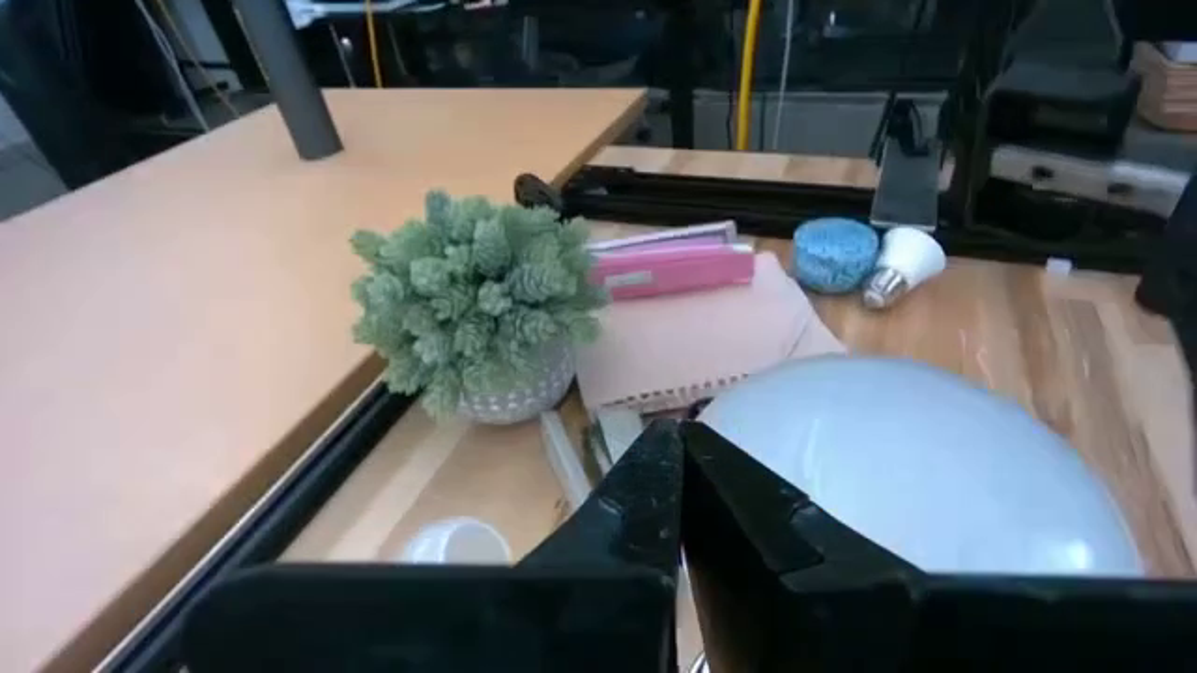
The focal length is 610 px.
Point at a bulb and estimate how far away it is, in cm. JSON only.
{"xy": [911, 260], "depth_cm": 43.4}
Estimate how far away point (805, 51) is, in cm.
245.0
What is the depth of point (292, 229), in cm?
69.0
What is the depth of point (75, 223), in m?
0.79
